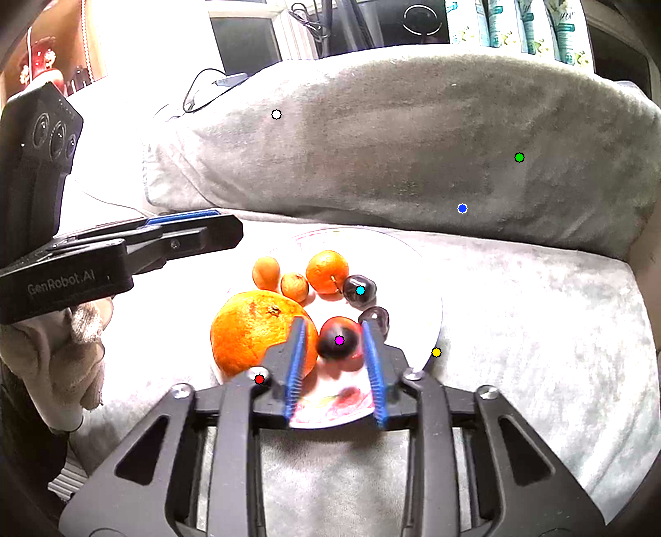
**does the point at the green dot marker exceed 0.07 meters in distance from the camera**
Yes.

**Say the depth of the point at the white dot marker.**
About 0.240 meters.

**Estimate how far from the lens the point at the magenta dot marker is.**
About 0.146 meters.

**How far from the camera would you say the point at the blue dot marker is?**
About 0.235 meters.

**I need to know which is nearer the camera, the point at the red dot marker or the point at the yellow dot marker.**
The point at the red dot marker.

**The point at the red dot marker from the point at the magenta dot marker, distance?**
About 0.079 meters.

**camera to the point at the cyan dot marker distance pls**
About 0.193 meters.

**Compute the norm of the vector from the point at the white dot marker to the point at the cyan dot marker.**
About 0.205 meters.

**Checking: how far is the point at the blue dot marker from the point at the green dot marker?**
About 0.085 meters.

